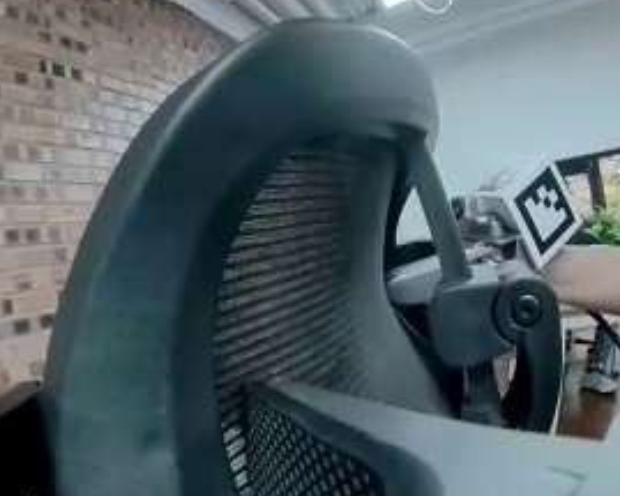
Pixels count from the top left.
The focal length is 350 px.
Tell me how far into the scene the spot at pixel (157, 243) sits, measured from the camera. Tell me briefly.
Roughly 0.072 m.

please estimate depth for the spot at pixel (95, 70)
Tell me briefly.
The depth is 0.944 m.

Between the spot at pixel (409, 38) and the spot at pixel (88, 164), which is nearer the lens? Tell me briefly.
The spot at pixel (88, 164), it seems.

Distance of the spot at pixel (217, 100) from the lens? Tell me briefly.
Depth: 0.080 m.

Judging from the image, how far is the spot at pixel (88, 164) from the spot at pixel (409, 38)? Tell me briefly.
Roughly 2.743 m in a straight line.

